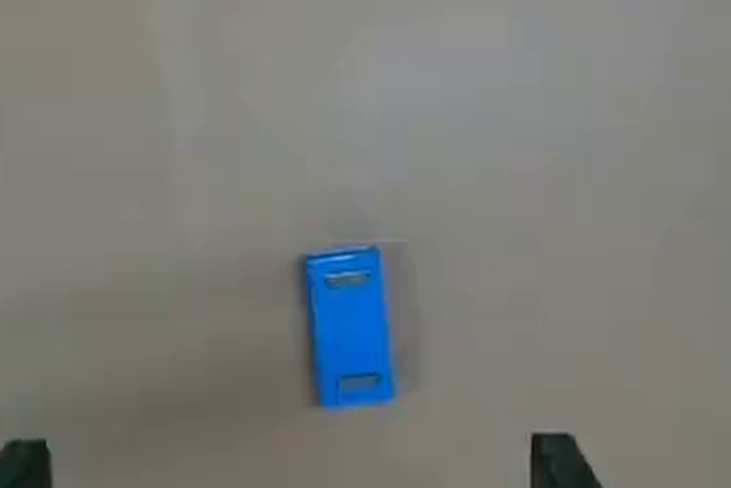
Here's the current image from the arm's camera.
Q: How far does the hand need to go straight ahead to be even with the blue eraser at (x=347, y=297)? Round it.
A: 0.41 m.
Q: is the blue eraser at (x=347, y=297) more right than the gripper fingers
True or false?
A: True.
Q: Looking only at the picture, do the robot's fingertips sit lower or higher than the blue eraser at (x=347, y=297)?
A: Lower.
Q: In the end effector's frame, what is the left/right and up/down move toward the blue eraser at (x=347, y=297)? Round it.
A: 0.01 m to the right / 0.09 m down.
